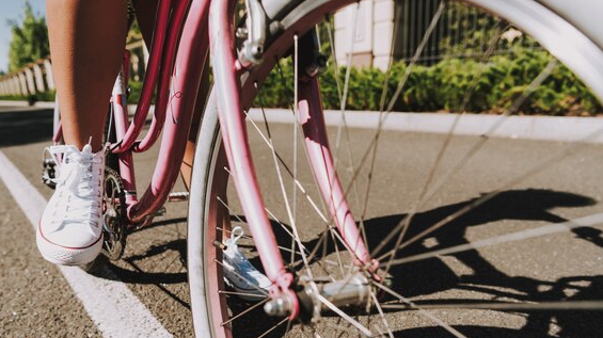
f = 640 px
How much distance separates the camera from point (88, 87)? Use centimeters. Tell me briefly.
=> Estimated at 99.5 cm.
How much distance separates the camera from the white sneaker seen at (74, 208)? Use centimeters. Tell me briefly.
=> Estimated at 97.1 cm.
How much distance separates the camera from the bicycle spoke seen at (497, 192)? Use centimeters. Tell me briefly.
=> Estimated at 63.5 cm.
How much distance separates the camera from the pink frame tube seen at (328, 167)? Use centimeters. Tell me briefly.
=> Estimated at 94.5 cm.
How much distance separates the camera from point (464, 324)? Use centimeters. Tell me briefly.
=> Estimated at 107.0 cm.
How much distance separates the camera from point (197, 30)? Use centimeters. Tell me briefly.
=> Estimated at 90.8 cm.
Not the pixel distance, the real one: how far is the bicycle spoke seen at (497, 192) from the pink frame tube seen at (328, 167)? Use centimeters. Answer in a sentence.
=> I get 34.5 cm.
